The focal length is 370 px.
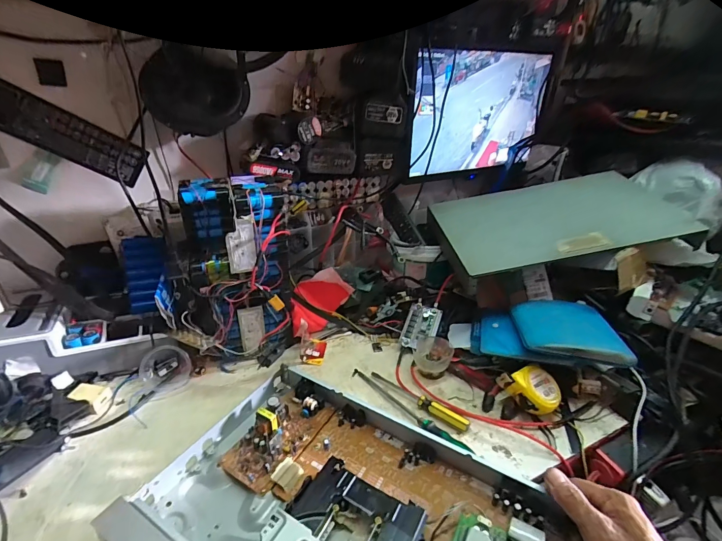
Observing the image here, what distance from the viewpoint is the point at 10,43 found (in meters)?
0.515

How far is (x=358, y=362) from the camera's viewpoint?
63.8 centimetres

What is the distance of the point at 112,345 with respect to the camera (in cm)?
58.0

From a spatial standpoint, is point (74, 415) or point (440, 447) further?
point (74, 415)

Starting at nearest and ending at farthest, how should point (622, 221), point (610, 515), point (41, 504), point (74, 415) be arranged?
point (610, 515) → point (41, 504) → point (74, 415) → point (622, 221)

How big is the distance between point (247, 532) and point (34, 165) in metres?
0.626

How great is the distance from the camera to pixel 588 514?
0.337m

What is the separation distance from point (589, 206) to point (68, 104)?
0.917 metres

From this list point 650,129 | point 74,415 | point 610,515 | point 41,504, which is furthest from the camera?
point 650,129

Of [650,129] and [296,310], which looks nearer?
[296,310]

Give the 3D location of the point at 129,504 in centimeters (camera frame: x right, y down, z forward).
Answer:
(-22.9, 23.2, 36.3)

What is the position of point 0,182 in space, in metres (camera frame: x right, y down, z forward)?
(-0.553, -0.134, 0.561)

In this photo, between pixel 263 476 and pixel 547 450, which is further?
pixel 547 450

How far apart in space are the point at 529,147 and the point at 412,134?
1.050 feet

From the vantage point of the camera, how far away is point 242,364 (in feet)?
2.055

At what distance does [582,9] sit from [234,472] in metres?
1.197

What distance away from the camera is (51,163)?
0.591 meters

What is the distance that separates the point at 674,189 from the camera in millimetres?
741

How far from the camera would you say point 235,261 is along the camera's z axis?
21.18 inches

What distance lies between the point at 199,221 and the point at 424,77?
0.503m

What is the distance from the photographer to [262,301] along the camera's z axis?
1.969ft

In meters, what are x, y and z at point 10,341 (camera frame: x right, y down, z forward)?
(-0.489, 0.099, 0.510)

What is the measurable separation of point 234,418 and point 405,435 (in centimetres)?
22.6
